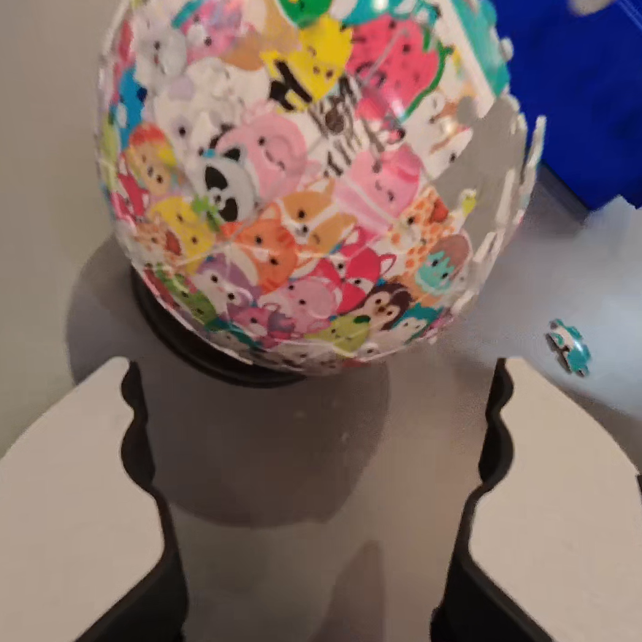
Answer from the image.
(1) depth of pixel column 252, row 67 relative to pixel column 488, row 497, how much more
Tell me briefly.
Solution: Roughly 27 millimeters farther from the camera.
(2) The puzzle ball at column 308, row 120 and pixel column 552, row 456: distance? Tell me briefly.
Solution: 79 millimeters or so.
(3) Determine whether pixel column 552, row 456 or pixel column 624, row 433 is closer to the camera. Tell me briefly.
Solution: That would be pixel column 552, row 456.
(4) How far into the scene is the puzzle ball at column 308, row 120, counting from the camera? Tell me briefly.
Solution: 103 millimeters, roughly.
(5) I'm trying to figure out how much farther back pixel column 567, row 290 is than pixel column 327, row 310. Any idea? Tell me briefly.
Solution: Around 230 millimeters deeper.
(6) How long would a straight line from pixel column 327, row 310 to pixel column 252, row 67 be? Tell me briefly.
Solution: That's roughly 51 millimeters.
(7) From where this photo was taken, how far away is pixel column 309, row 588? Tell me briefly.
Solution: Depth: 160 millimeters.
